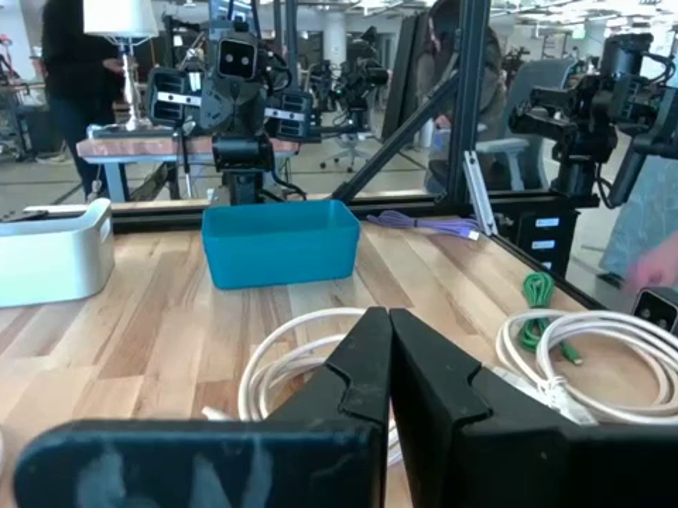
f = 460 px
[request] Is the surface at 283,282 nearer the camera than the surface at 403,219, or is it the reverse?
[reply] the surface at 283,282
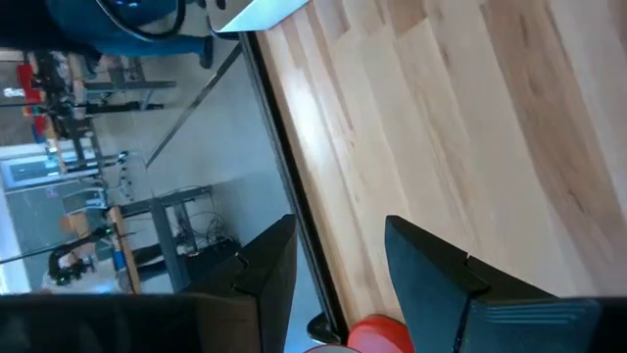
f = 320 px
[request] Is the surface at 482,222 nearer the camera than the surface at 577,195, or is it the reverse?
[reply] the surface at 577,195
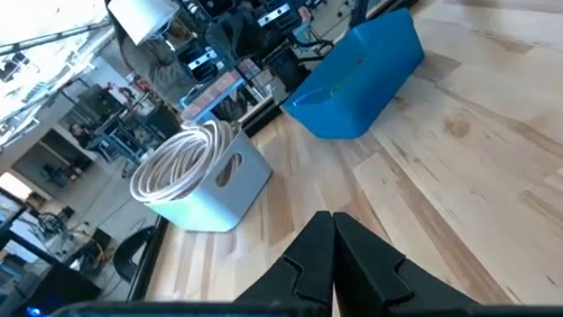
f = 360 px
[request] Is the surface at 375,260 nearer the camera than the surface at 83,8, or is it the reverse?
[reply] the surface at 375,260
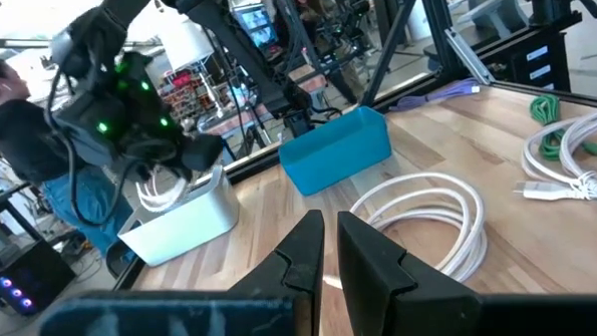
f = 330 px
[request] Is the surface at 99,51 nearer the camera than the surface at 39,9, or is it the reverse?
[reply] the surface at 99,51
